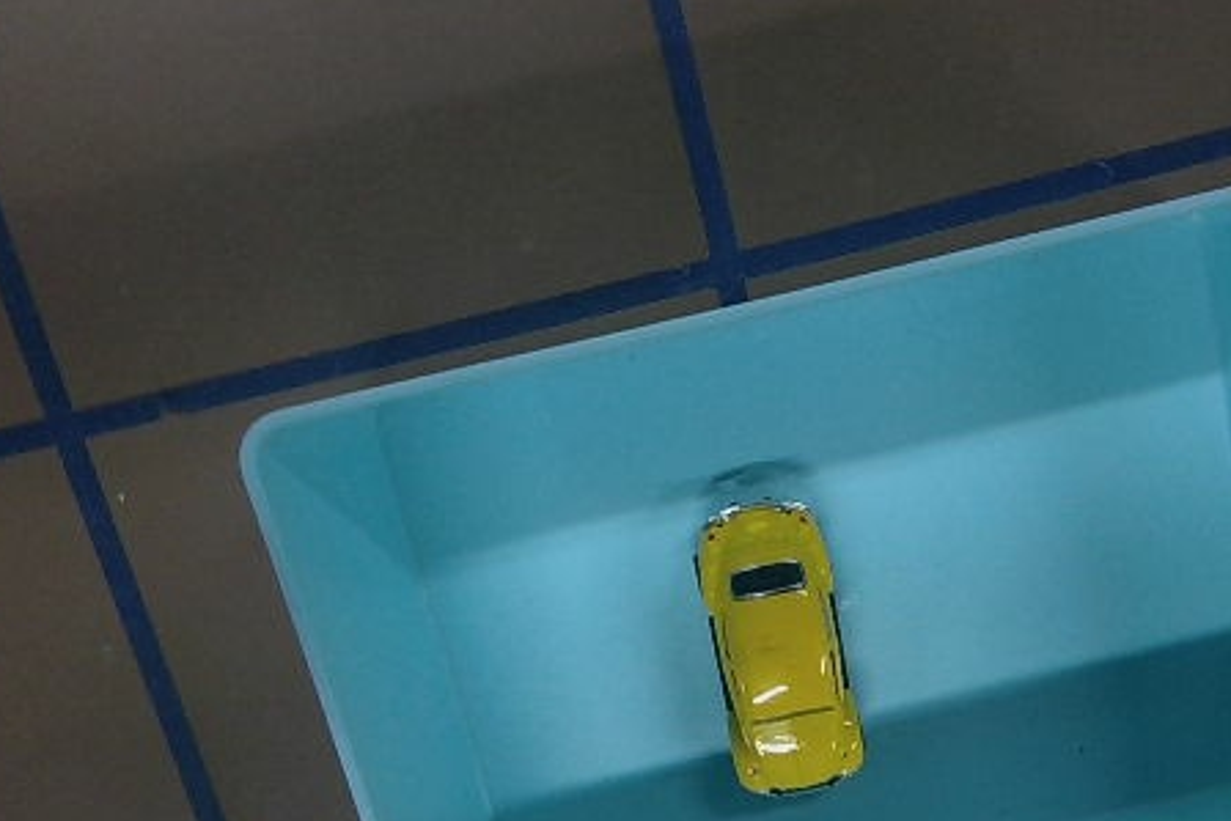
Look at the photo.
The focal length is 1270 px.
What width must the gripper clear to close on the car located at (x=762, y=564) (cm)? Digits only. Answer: 4.3
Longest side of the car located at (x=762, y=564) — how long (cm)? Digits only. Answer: 10.7
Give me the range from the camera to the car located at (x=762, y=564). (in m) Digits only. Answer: 0.433
